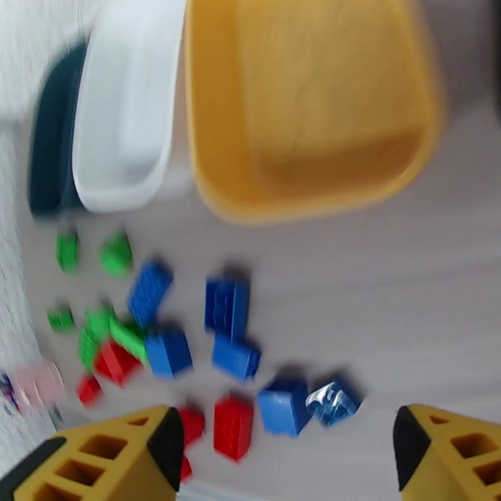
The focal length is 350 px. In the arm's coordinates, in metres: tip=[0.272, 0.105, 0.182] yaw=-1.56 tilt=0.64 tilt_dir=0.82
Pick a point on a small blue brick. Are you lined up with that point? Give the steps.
Small blue brick: at (281, 399)
Spot straight below the gripper: (407, 311)
Gap right in the picture ≈ -0.083 m
Gap up in the picture ≈ -0.069 m
Picture right, in the arm's axes = (cos(yaw), sin(yaw)) = (cos(-1.56), sin(-1.56)) = (0.011, -1.000)
Picture up, in the arm's axes = (-sin(yaw), cos(yaw)) = (1.000, 0.011)
Move = gap right · picture right + gap up · picture up = -0.083 · (0.011, -1.000) + (-0.069) · (1.000, 0.011) = (-0.070, 0.082) m
Goal = tip + move = (0.272, 0.105) + (-0.070, 0.082) = (0.202, 0.187) m
Length of the move = √((-0.070)² + 0.082²) = 0.108 m
Lined up (within 0.02 m)? 0.108 ≥ 0.02, so no
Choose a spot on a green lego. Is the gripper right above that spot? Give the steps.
Green lego: at (116, 263)
Spot straight below the gripper: (407, 311)
Gap right in the picture ≈ -0.294 m
Gap up in the picture ≈ 0.026 m
Picture right, in the arm's axes = (cos(yaw), sin(yaw)) = (cos(-1.56), sin(-1.56)) = (0.011, -1.000)
Picture up, in the arm's axes = (-sin(yaw), cos(yaw)) = (1.000, 0.011)
Move = gap right · picture right + gap up · picture up = -0.294 · (0.011, -1.000) + 0.026 · (1.000, 0.011) = (0.023, 0.294) m
Goal = tip + move = (0.272, 0.105) + (0.023, 0.294) = (0.295, 0.399) m
Length of the move = √(0.023² + 0.294²) = 0.295 m
Lined up (within 0.02 m)? 0.295 ≥ 0.02, so no
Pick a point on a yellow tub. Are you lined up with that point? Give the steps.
Yellow tub: at (316, 100)
Spot straight below the gripper: (407, 311)
Gap right in the picture ≈ -0.064 m
Gap up in the picture ≈ 0.158 m
Picture right, in the arm's axes = (cos(yaw), sin(yaw)) = (cos(-1.56), sin(-1.56)) = (0.011, -1.000)
Picture up, in the arm's axes = (-sin(yaw), cos(yaw)) = (1.000, 0.011)
Move = gap right · picture right + gap up · picture up = -0.064 · (0.011, -1.000) + 0.158 · (1.000, 0.011) = (0.157, 0.066) m
Goal = tip + move = (0.272, 0.105) + (0.157, 0.066) = (0.429, 0.171) m
Length of the move = √(0.157² + 0.066²) = 0.170 m
Lined up (within 0.02 m)? 0.170 ≥ 0.02, so no
